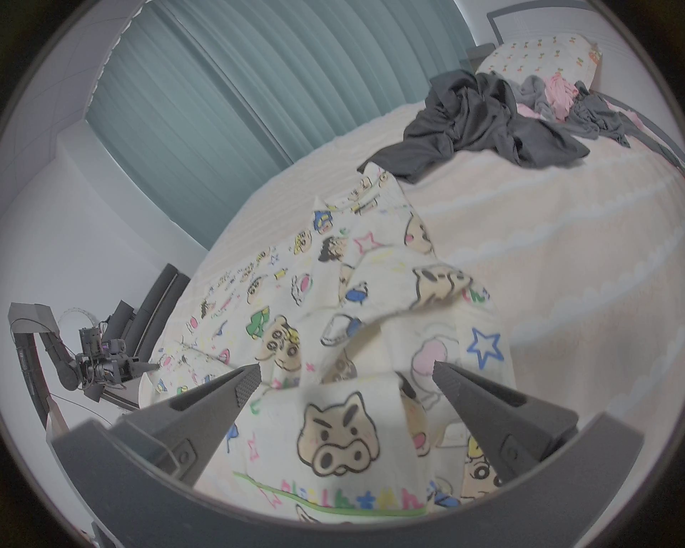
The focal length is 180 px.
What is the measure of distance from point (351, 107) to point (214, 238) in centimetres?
197.1

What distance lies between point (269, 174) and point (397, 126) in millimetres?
1194

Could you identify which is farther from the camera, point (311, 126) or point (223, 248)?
point (311, 126)

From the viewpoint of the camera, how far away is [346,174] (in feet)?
1.32

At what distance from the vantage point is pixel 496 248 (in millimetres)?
123

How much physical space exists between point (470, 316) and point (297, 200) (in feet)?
1.63

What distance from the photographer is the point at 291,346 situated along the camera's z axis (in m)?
0.14

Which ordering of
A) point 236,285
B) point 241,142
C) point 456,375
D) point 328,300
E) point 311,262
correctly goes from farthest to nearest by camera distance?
point 241,142 > point 236,285 > point 311,262 > point 328,300 > point 456,375

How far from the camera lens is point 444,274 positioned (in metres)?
0.11

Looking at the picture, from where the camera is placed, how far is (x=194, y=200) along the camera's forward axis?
150.2 centimetres

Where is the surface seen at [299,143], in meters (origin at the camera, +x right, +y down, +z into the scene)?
(-0.313, -0.956, 1.153)

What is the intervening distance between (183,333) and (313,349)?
0.48 metres

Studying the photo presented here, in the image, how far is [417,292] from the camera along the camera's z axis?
107mm

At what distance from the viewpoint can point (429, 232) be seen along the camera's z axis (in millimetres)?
170

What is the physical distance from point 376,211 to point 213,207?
204.1cm

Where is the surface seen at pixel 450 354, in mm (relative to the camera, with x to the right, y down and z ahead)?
(66, 49, 97)

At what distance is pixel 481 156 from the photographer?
19.5 centimetres

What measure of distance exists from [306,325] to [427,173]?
0.26 m

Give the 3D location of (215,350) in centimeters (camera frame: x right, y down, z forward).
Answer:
(-19.5, 11.6, 23.7)

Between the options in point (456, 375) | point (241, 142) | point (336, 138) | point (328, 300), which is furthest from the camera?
point (241, 142)

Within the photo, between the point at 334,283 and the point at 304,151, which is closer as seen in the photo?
the point at 334,283

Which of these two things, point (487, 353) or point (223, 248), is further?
point (223, 248)

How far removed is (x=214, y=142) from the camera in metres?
1.10
